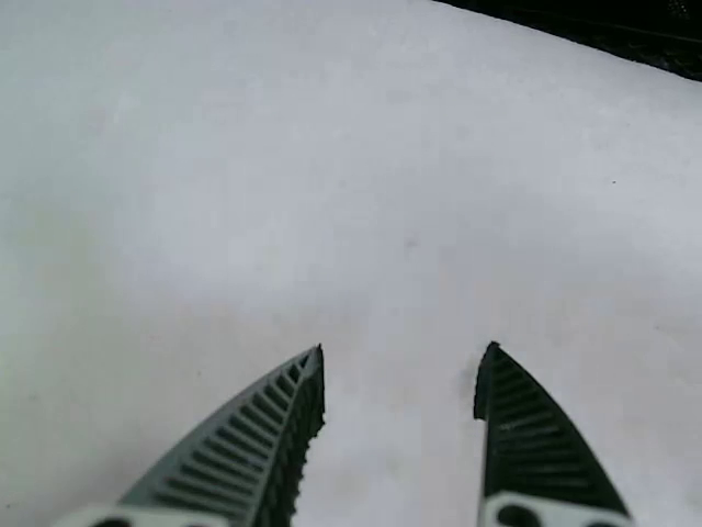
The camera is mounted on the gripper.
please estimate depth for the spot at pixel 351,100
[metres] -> About 0.254 m
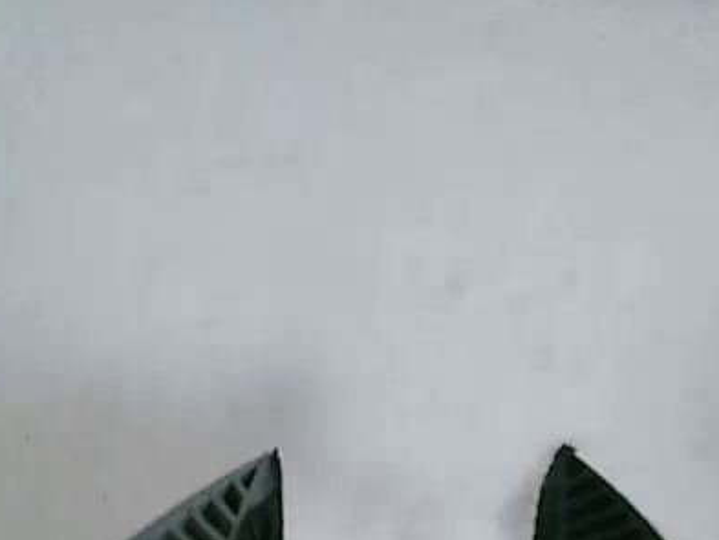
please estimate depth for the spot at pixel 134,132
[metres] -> About 0.232 m
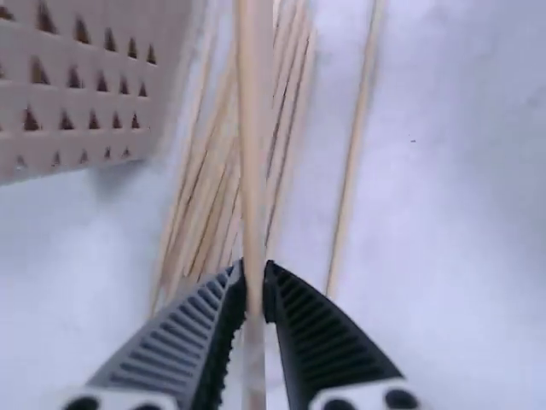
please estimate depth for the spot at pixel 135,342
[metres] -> About 0.091 m
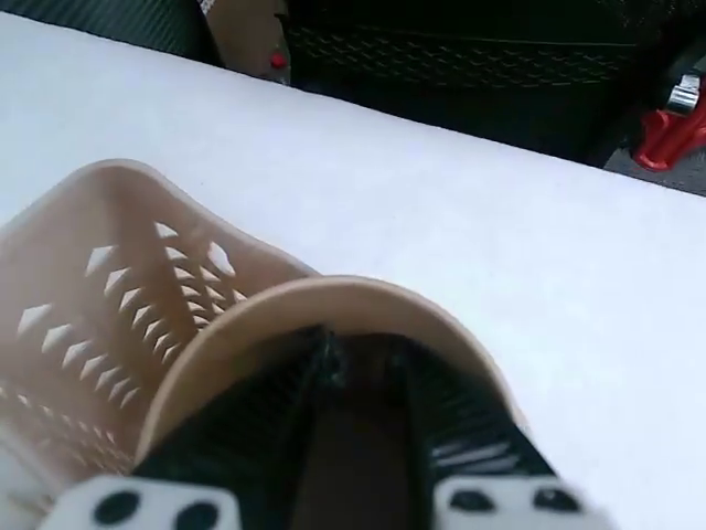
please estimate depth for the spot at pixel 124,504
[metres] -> About 0.071 m
